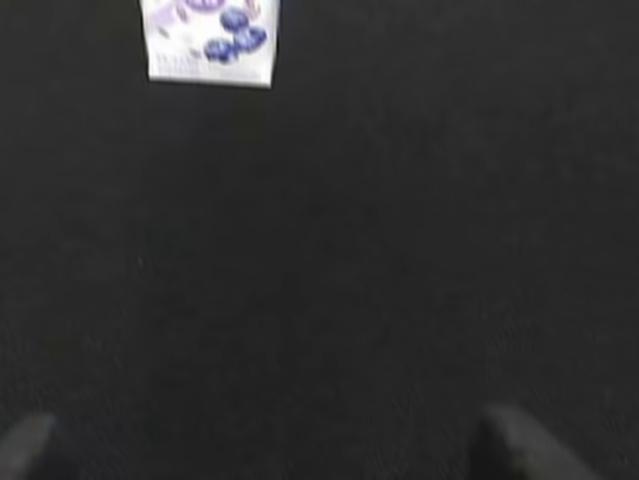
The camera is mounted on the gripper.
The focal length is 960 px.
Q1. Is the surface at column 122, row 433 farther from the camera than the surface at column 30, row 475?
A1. Yes.

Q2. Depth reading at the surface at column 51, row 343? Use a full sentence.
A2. The camera depth at the surface at column 51, row 343 is 301mm.

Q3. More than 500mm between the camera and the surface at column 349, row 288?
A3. No.

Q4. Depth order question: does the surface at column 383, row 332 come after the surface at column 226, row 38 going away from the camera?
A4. No.

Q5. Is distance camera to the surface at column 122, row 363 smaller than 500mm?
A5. Yes.

